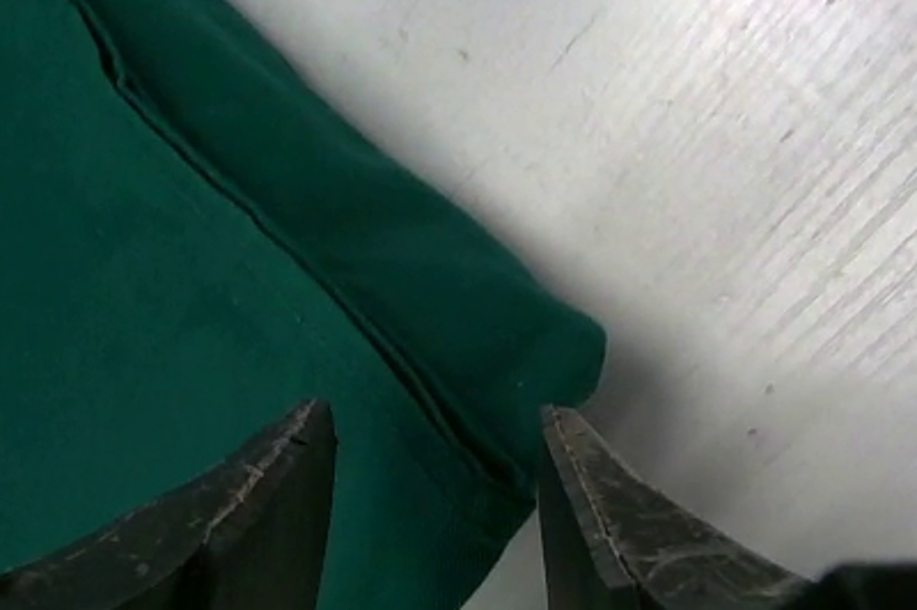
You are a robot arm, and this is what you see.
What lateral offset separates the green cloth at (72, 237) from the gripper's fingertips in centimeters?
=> 10.1 cm left.
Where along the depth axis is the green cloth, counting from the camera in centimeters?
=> 24.2 cm.
